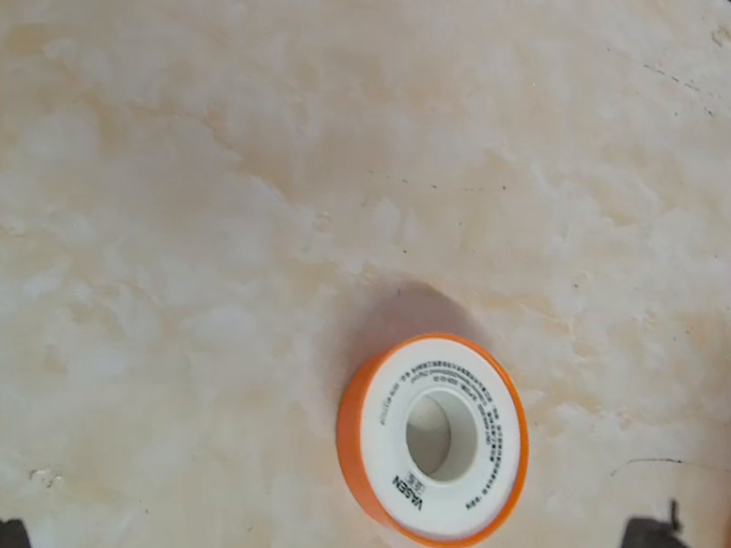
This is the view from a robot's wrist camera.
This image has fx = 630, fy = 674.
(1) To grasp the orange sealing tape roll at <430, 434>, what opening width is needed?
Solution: Approximately 77 mm
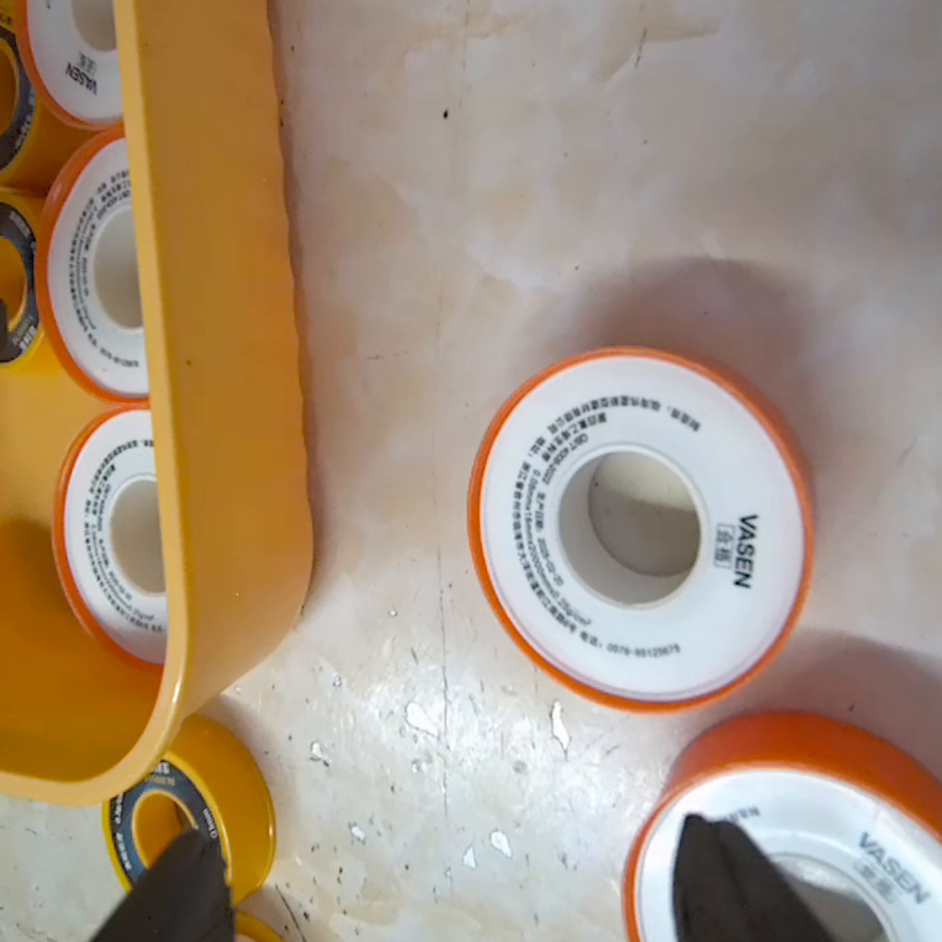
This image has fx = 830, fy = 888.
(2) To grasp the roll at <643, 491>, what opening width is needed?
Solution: Approximately 72 mm
